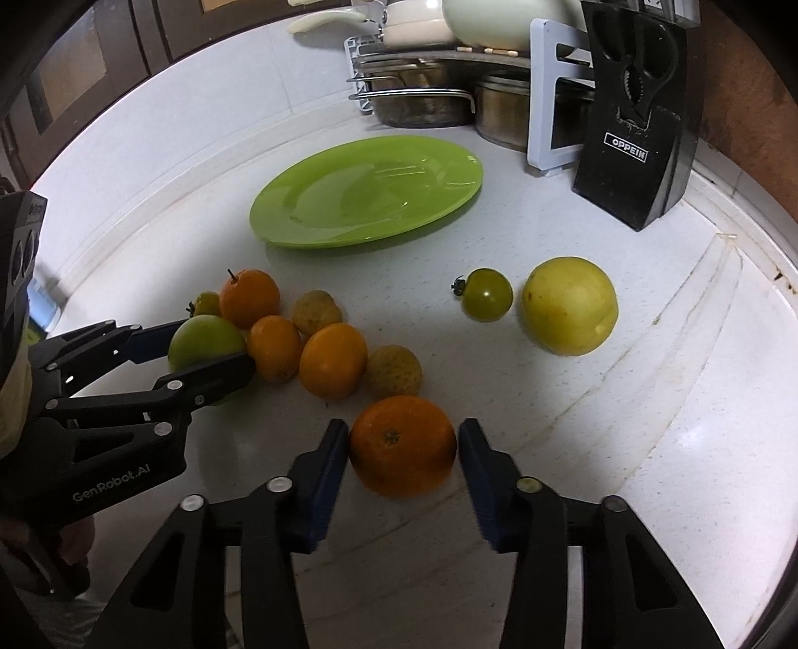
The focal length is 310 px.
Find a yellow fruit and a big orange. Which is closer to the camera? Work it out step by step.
Yellow fruit: pixel (394, 368), depth: about 13.6 cm
Big orange: pixel (403, 442), depth: about 10.4 cm
Depths: 10.4 < 13.6
Closer to the camera: big orange
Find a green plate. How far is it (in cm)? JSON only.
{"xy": [375, 187], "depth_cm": 26.5}
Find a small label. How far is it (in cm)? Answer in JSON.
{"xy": [611, 141], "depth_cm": 17.5}
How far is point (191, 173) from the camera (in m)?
0.38
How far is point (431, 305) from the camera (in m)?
0.18
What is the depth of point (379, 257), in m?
0.21
